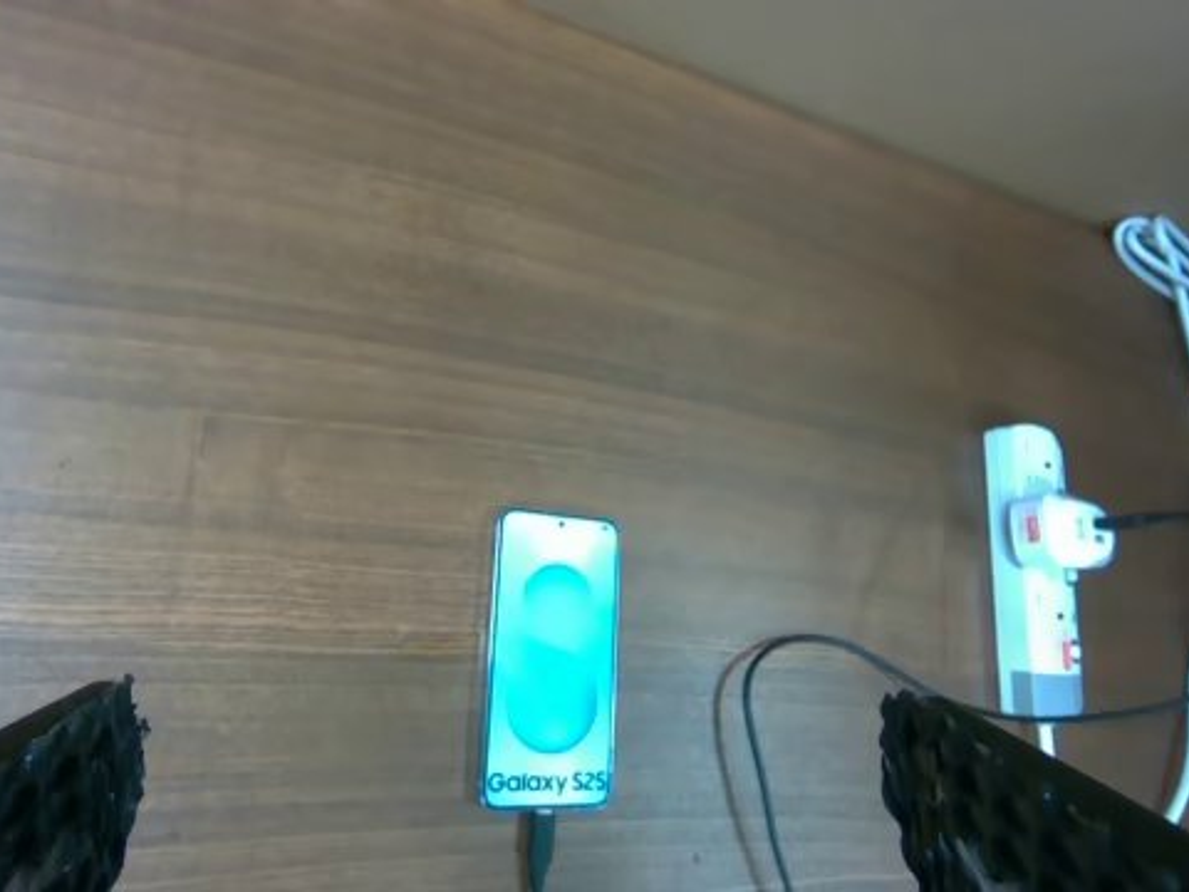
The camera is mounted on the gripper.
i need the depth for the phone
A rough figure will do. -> The depth is 395 mm.
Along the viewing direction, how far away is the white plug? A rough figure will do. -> Estimated at 522 mm.
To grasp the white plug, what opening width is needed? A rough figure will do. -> Around 65 mm across.
